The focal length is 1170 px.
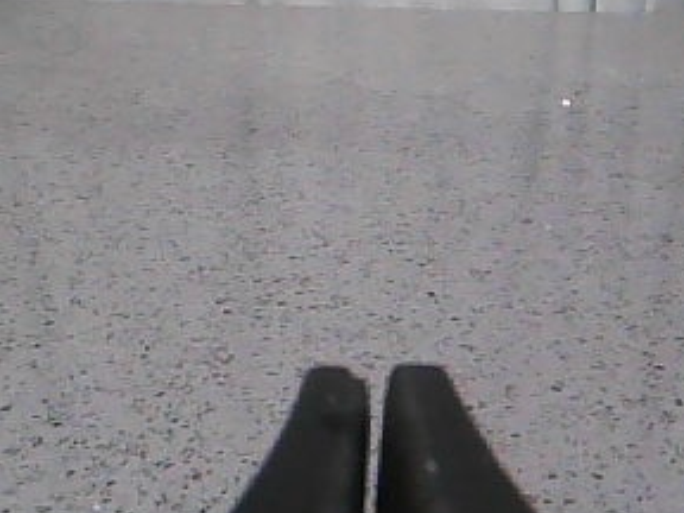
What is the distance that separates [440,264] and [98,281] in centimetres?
11.4

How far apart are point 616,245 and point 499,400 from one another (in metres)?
0.115

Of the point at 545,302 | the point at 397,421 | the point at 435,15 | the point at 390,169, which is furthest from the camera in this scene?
the point at 435,15

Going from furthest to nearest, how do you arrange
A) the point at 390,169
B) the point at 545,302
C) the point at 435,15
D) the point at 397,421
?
the point at 435,15 > the point at 390,169 > the point at 545,302 > the point at 397,421

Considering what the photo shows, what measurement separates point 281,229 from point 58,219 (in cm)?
8.3

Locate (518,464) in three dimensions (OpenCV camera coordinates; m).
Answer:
(0.044, 0.051, 0.299)

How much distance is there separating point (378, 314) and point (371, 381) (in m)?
0.041

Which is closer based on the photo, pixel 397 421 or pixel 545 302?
pixel 397 421

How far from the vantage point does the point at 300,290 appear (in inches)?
15.13

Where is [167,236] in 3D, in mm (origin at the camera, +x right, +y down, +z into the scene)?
(-63, -8, 425)

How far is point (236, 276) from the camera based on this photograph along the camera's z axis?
395mm

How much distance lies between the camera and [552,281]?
392 millimetres

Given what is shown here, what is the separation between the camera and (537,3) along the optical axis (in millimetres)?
758

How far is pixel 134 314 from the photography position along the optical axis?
37.1cm

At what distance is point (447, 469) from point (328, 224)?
1.122 ft

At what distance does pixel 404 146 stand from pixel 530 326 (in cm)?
16.8

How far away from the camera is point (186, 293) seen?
38.2 cm

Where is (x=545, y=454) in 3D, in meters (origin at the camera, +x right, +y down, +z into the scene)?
(0.051, 0.050, 0.303)

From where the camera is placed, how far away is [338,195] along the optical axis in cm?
46.1

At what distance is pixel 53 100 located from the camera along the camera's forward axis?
0.568 m

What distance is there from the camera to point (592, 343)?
0.354 metres
